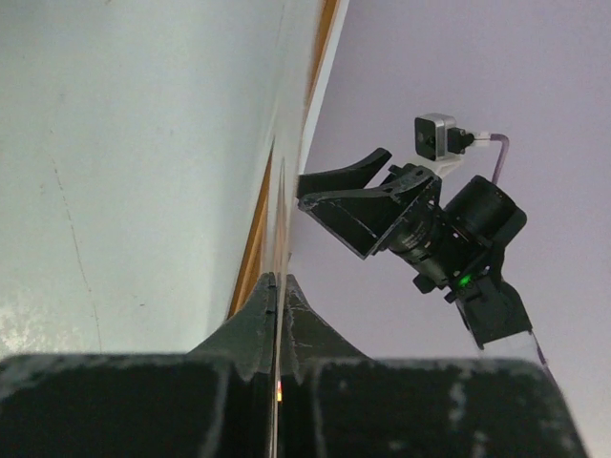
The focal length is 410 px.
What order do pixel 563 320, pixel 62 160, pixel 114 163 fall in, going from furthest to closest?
pixel 563 320 > pixel 114 163 > pixel 62 160

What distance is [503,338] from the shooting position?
0.434 m

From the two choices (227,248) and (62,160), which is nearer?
(62,160)

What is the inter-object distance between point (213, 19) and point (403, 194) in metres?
0.245

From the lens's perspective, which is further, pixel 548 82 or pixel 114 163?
pixel 548 82

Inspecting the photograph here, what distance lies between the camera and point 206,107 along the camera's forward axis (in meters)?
0.213

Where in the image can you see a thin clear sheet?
(280, 205)

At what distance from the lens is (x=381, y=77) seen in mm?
578

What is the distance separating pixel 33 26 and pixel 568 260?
716 mm

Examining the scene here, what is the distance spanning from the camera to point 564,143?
0.564 meters

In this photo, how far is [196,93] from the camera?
195 millimetres

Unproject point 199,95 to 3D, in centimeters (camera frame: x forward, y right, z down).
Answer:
(19.9, -5.3, -6.5)

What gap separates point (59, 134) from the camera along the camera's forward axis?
119mm

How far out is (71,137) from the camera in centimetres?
12.4

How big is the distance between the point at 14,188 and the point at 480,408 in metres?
0.124

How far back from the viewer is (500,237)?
438 millimetres

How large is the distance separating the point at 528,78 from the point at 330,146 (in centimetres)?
27.5

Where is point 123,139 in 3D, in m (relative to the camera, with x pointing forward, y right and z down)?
(0.152, -0.069, -0.034)
